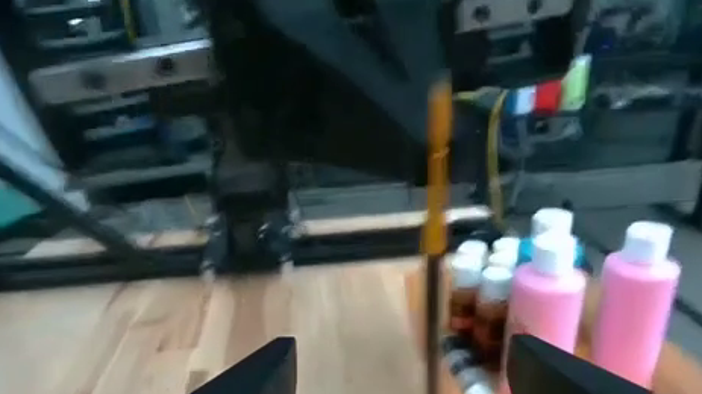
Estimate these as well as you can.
Question: Am I, at my fingertips, closer than 0.7 metres to the pink bottle at pixel [639, 275]?
(1) No
(2) Yes
Answer: 2

